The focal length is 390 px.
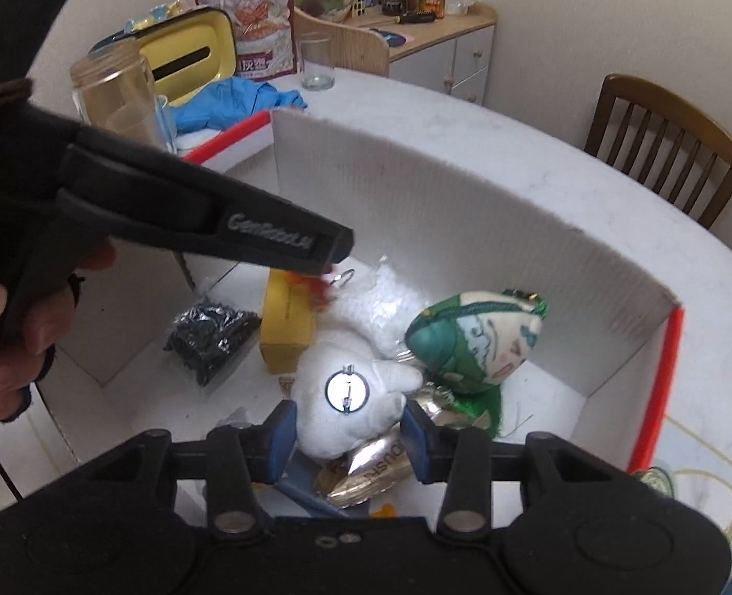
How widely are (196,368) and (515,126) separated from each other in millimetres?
459

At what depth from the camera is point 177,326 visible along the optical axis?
0.242m

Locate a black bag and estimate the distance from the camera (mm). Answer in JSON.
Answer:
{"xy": [213, 336], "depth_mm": 231}

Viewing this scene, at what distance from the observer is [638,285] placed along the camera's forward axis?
0.515ft

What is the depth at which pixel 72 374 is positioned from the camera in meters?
0.170

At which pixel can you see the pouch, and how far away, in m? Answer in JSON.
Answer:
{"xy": [470, 344], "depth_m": 0.170}

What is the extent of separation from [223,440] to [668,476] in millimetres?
263

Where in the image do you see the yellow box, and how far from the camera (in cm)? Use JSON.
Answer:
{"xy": [286, 323], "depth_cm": 22.3}

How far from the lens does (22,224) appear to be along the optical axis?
67mm

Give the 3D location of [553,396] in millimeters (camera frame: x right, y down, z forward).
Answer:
(122, 63, 227)

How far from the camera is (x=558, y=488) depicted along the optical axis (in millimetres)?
61

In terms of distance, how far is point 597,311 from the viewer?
0.184m

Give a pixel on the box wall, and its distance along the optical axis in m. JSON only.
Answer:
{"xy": [465, 202], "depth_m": 0.204}

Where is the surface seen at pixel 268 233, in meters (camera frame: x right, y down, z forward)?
(-0.025, -0.017, 0.097)

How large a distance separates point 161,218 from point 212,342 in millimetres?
169

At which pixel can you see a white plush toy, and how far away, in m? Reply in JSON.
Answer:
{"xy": [349, 396], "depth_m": 0.138}

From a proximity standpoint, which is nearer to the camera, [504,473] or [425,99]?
[504,473]

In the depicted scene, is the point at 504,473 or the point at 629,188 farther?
the point at 629,188

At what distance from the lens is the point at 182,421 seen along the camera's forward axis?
213mm

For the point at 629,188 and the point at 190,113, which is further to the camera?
the point at 190,113

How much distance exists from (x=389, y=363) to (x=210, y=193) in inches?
3.99

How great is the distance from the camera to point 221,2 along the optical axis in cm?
42.3
